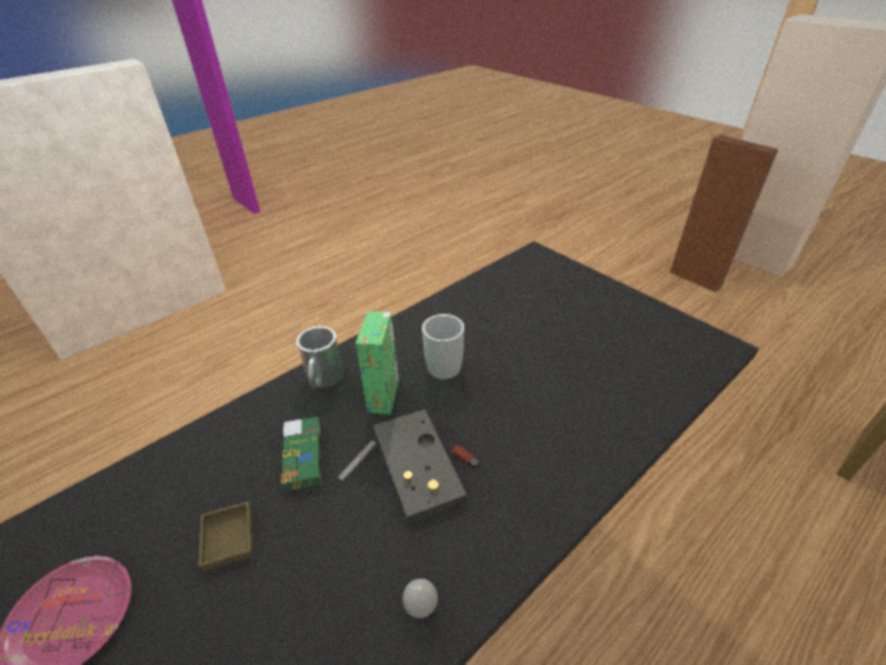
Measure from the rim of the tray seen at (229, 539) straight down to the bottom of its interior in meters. 0.013 meters
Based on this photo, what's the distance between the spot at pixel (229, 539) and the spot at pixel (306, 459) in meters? 0.151 meters
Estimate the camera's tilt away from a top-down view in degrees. 50 deg
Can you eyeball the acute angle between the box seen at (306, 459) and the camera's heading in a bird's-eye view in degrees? 11 deg
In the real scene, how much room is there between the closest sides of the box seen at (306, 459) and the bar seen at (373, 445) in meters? 0.027 meters
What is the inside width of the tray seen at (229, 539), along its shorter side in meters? 0.060 meters
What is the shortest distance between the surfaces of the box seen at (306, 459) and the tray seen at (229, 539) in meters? 0.051 meters
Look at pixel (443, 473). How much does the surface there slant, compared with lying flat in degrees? 1 deg
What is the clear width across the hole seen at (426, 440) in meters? 0.029 meters
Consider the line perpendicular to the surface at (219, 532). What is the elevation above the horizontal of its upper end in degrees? 90 deg
